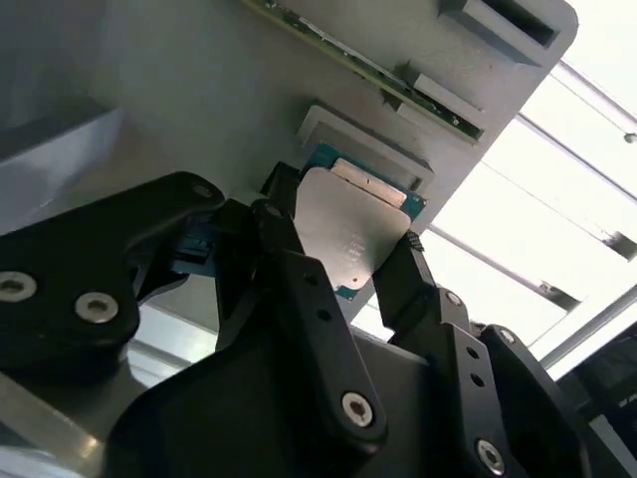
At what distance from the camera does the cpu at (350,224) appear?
14.4 centimetres.

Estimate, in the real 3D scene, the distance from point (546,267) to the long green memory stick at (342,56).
15.2 centimetres.

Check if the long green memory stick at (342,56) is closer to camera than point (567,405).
No.

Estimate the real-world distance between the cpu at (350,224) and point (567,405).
8.3 centimetres.

